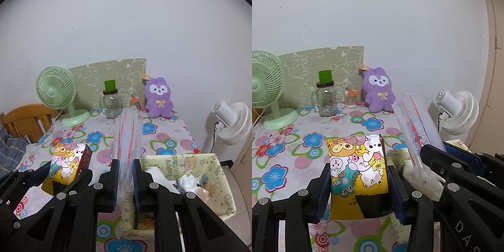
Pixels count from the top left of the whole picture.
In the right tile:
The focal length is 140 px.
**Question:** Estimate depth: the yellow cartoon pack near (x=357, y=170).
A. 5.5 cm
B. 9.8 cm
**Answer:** B

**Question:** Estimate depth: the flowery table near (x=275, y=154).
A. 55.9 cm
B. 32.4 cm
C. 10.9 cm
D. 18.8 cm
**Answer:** B

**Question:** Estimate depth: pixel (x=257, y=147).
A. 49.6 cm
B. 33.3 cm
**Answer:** B

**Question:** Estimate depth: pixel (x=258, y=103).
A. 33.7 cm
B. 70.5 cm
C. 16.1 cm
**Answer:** A

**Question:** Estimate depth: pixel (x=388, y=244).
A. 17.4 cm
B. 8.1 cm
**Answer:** A

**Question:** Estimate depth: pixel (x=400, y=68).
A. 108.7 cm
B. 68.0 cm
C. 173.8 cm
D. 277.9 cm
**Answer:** B

